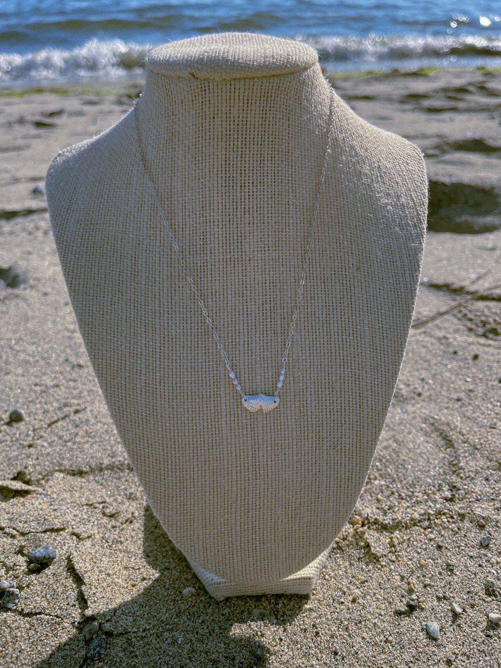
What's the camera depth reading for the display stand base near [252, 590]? ~45.9 cm
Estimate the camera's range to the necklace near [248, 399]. ~40.6 cm
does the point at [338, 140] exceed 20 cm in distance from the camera Yes
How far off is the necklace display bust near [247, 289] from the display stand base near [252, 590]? ~16.5 cm
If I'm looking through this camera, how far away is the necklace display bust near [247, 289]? ~42.1 cm
